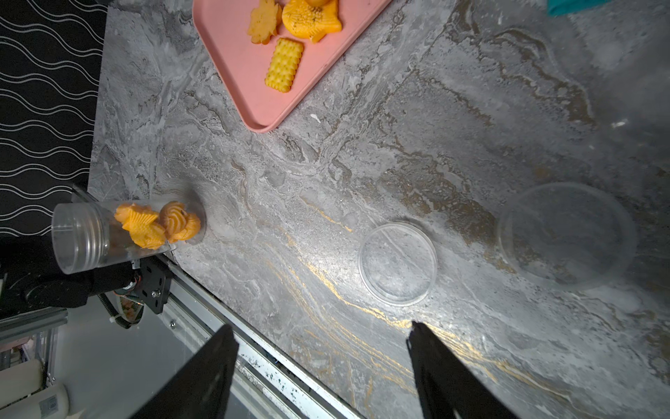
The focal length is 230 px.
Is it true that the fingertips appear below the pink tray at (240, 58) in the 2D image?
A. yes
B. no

A

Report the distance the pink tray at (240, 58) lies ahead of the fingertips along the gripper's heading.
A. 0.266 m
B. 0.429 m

A

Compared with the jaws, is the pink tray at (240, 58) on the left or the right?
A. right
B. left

B

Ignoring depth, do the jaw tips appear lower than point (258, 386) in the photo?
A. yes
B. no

B

